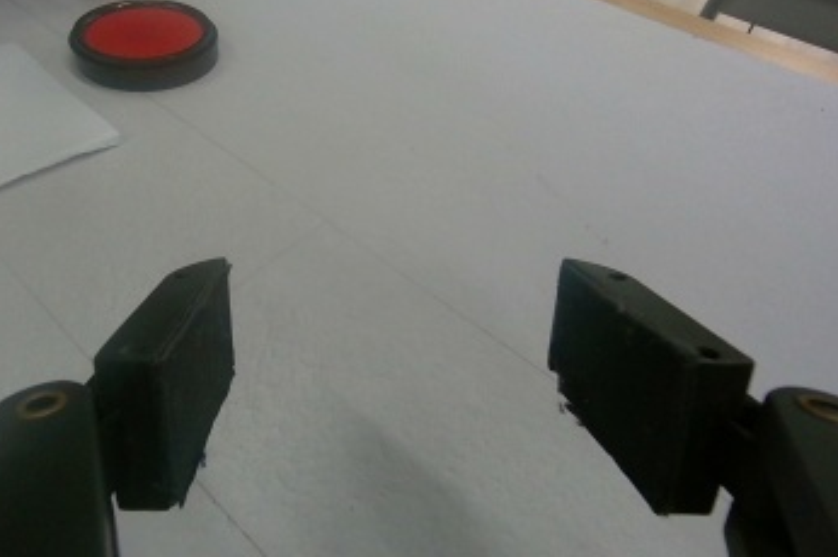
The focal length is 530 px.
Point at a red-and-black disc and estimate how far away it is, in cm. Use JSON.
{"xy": [141, 42], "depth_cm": 24.7}
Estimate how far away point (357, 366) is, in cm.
15.8
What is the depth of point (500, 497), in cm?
13.6
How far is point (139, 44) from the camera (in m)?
0.246
